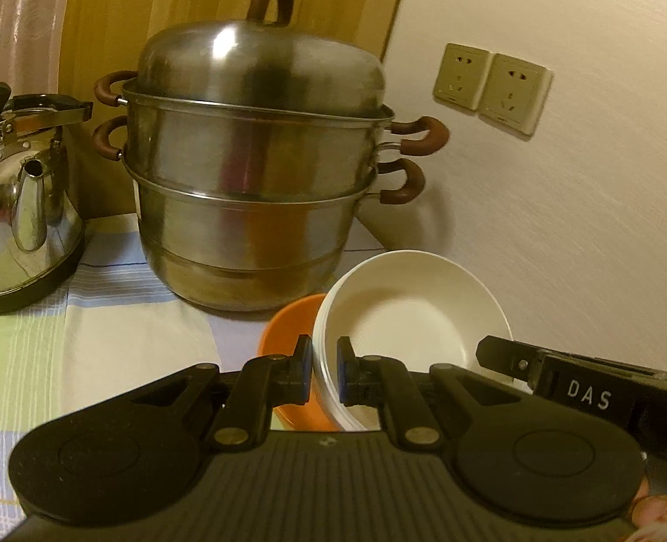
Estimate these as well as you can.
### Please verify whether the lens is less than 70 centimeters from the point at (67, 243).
Yes.

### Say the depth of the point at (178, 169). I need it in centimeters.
About 23.1 centimeters.

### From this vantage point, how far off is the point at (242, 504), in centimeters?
About 4.1 centimeters.

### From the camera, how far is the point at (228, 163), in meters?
About 0.230 meters.

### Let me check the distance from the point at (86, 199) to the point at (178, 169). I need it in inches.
About 11.6 inches.

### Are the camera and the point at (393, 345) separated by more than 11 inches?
No.

